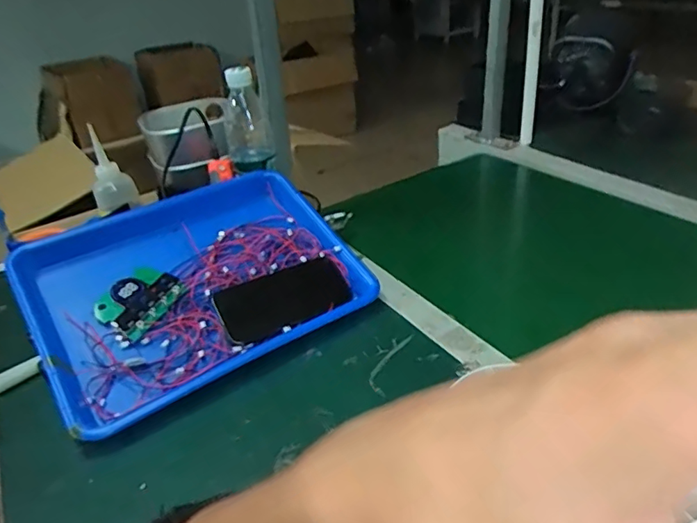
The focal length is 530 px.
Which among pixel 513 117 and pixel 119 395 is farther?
pixel 513 117

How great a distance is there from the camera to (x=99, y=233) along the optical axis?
0.61 meters

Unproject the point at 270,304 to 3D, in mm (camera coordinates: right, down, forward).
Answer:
(-81, 45, 556)

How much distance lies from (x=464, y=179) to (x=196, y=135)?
47.7 cm

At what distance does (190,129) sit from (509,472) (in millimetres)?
705

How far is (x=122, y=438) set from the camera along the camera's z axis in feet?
1.52

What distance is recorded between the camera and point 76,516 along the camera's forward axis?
0.44 meters

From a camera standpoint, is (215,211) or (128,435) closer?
(128,435)

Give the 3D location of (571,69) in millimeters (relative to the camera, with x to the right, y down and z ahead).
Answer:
(433, -372, 1038)

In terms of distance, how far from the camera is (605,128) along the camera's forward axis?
108.5 centimetres

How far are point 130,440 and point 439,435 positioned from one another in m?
0.41

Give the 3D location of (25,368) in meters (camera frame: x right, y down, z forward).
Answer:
(-0.330, 0.109, 0.546)

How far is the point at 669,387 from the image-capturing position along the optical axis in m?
0.10

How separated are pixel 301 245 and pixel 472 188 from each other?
1.509 feet

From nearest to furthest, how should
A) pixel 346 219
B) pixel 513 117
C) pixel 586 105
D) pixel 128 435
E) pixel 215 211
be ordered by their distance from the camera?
1. pixel 128 435
2. pixel 215 211
3. pixel 346 219
4. pixel 513 117
5. pixel 586 105

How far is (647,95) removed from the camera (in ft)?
3.34

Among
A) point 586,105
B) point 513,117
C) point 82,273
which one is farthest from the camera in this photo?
point 586,105

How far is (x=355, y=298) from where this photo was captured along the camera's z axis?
0.59 metres

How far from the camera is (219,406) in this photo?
0.49 meters

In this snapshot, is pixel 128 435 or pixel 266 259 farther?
pixel 266 259

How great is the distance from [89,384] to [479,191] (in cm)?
73.2

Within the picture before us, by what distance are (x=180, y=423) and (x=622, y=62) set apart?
100.1cm

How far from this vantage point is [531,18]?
86.9 cm
